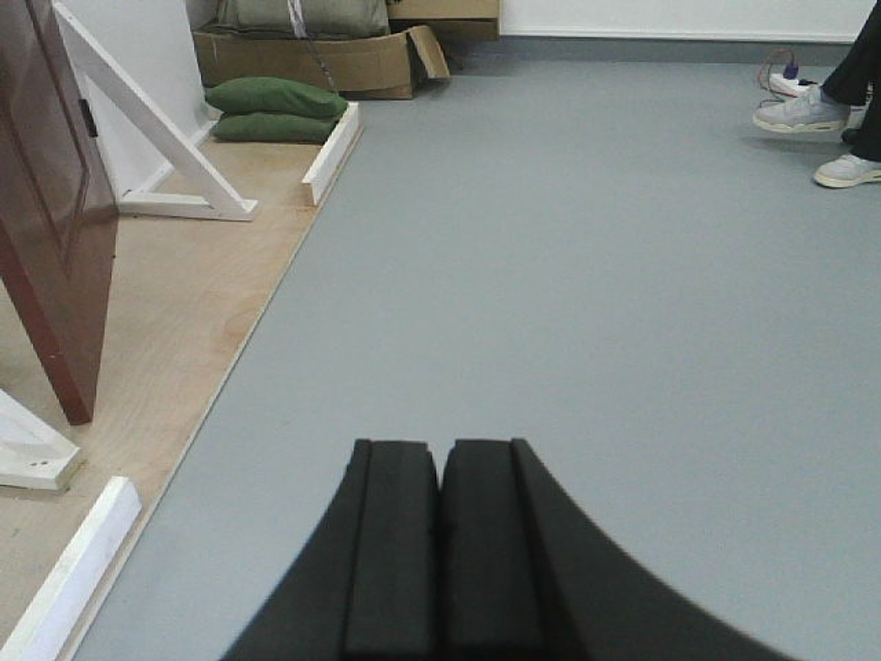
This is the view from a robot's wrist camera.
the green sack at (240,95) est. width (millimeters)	112
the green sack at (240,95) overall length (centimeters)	47.4
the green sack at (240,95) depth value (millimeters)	2354
